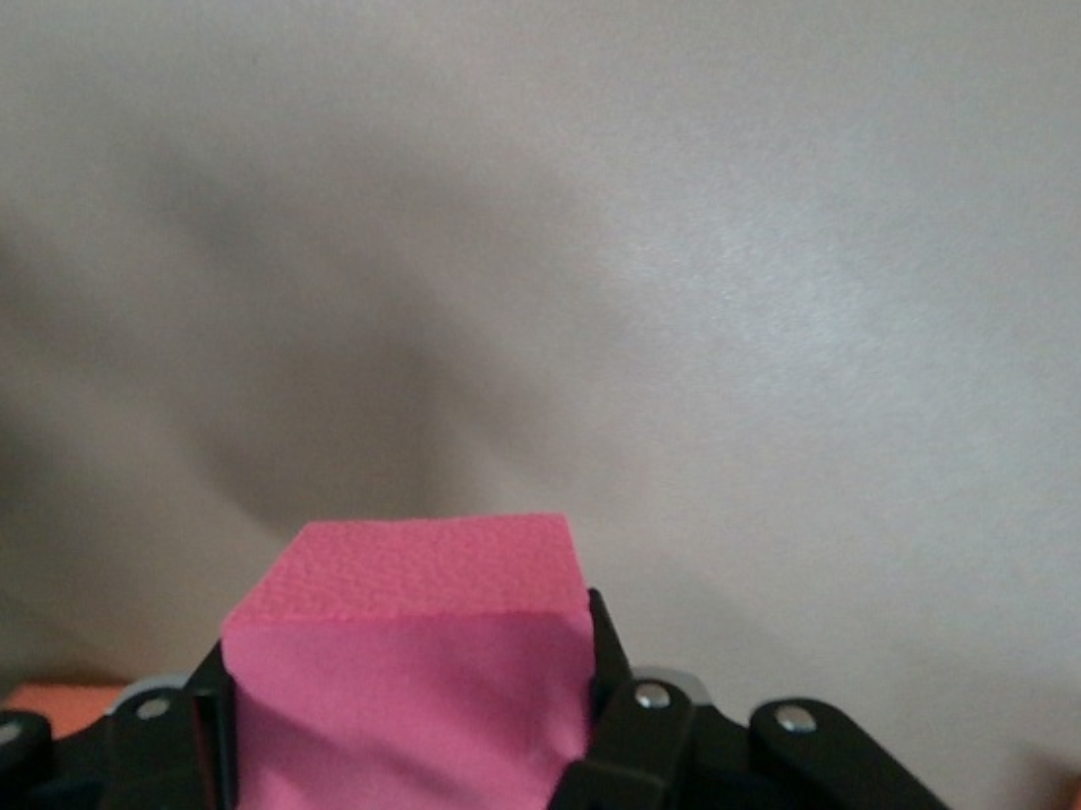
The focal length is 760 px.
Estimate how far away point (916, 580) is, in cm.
25.0
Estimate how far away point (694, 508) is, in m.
0.253
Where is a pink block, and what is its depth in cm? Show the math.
Location: (407, 657)
Opposite edges: (227, 662), (592, 662)
Apparent span = 592 − 227 = 365 px
True span ≈ 5.9 cm
Distance = focal length × true span ÷ apparent span = 760 × 5.9 ÷ 365 = 12.3 cm
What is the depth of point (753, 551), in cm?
25.4
